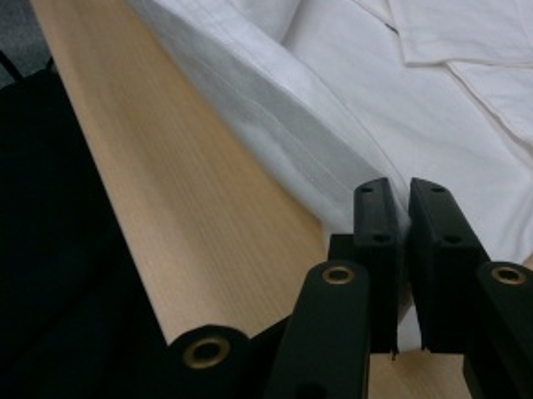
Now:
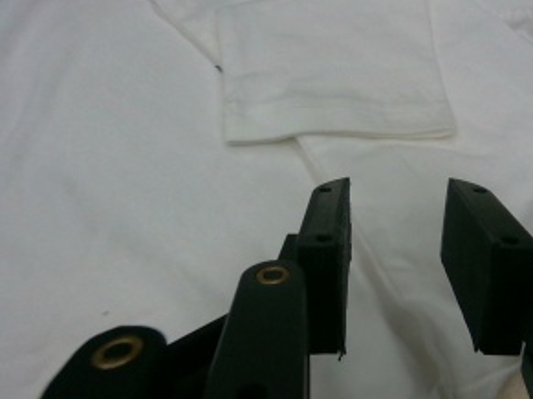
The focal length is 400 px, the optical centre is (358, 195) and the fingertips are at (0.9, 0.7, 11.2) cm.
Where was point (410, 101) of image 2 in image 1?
[510, 48]
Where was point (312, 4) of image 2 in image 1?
out of view
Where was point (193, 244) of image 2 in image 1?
[397, 110]
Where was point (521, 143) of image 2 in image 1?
out of view
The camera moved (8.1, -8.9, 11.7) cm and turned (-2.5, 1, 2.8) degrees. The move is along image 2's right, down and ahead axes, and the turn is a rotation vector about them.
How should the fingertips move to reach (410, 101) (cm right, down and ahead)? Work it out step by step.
In image 1: (510, 48)
Lens distortion: small
With the camera's turn undone = (510, 48) rotated by (2.5, -1, -2.8) degrees = (497, 22)
Shift in x = 497 - 410 = 87 px
Pixels from centre = 497 - 358 = 139 px
Depth = (focal length * move right - pixels from centre * move ahead) / shift = (400 * 8.1 - 139 * 11.7) / 87 = (3240 - 1626.3) / 87 = 1613.7 / 87 = 18.5 cm
Right of the camera = (x - centre x) * depth / focal length = (410 - 358) * 18.5 / 400 = 2.4 cm
Down from the camera = (y - centre y) * depth / focal length = (101 - 195) * 18.5 / 400 = -4.3 cm
Offset = (right, down, depth) - fingertips = (2.4, -4.3, 18.5) - (0.9, 0.7, 11.2) = (1.5, -5.0, 7.3) cm
If I closed now, would that point be between the fingertips? no
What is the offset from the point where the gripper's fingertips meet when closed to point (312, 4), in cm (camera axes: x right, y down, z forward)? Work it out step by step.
In image 1: out of view, so can't triangulate
Depth: about 21.1 cm
Right of the camera = (x - centre x) * depth / focal length = (312 - 358) * 21.1 / 400 = -2.4 cm
Down from the camera = (y - centre y) * depth / focal length = (4 - 195) * 21.1 / 400 = -10.1 cm
Offset = (right, down, depth) - fingertips = (-2.4, -10.1, 21.1) - (0.9, 0.7, 11.2) = (-3.3, -10.8, 9.9) cm
If I closed now, would that point be between the fingertips? no
